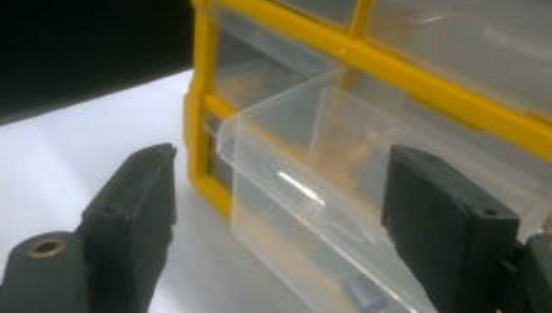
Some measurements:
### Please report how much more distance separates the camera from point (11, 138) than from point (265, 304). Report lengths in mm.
98 mm

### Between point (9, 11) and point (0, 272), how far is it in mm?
285 mm

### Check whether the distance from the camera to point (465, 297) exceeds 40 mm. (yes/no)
yes

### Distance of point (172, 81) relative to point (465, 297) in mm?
548 mm

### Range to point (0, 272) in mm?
301 mm

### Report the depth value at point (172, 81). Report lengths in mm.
571 mm

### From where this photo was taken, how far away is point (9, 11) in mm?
401 mm

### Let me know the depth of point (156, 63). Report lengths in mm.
572 mm

